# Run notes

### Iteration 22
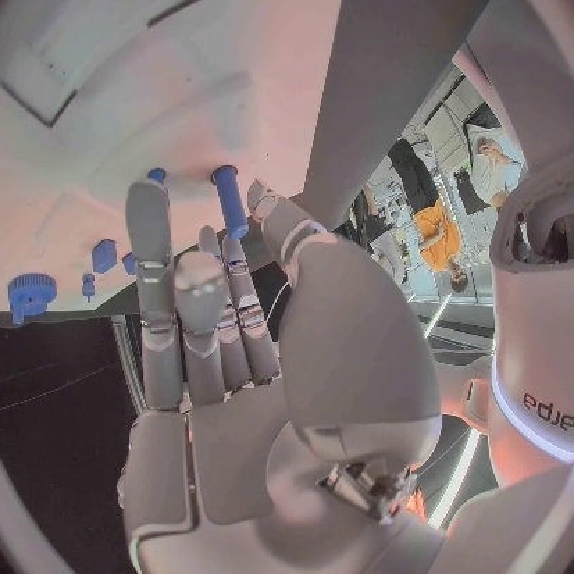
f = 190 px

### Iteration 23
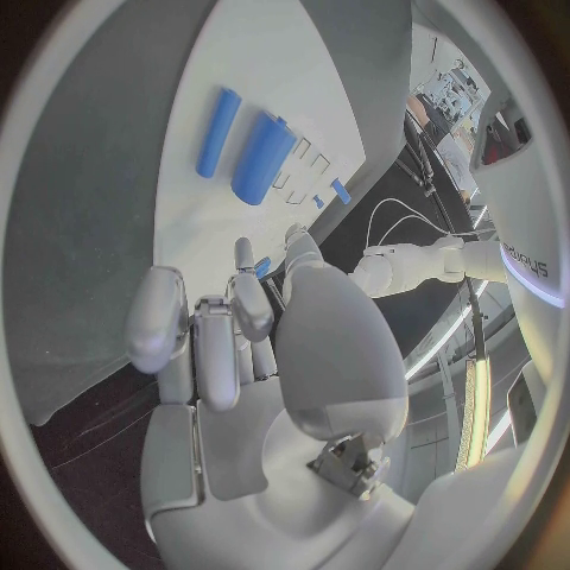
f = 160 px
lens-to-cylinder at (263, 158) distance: 106 millimeters.
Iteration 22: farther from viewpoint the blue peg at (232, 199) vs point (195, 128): The blue peg at (232, 199).
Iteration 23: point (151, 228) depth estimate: 110 millimeters.
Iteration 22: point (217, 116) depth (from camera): 83 millimeters.
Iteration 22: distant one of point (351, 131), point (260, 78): Point (351, 131).
